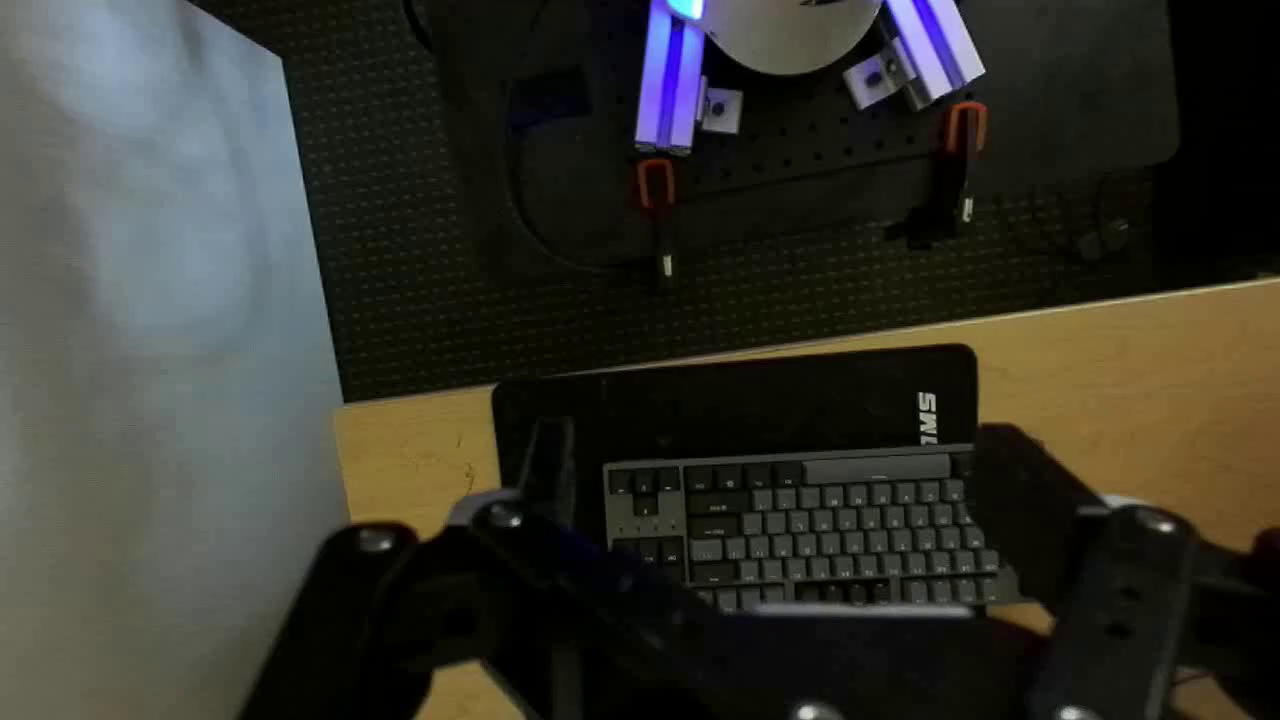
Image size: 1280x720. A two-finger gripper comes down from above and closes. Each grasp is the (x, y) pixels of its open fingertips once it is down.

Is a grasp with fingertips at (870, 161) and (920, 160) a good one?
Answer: No

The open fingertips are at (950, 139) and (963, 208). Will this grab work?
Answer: No

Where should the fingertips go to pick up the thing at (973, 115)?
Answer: [[932, 175], [982, 174]]

